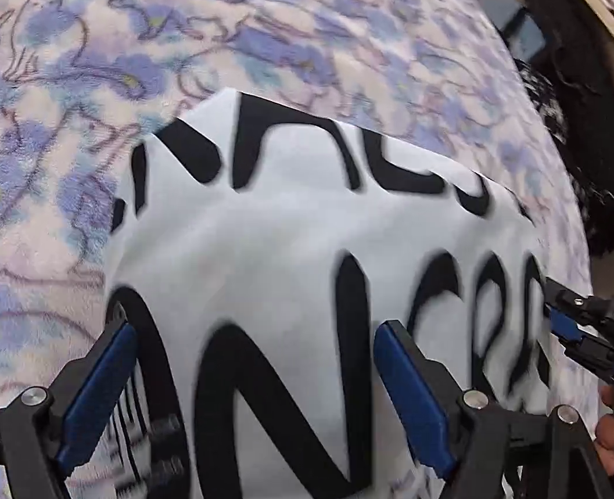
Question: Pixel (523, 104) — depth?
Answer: 40.9 cm

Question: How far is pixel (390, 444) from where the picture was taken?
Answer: 12.6 cm

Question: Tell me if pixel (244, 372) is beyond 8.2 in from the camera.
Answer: No

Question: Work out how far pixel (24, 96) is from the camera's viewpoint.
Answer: 14.9 cm

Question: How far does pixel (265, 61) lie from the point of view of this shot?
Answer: 22.9 cm

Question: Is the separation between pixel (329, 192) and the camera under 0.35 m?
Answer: Yes

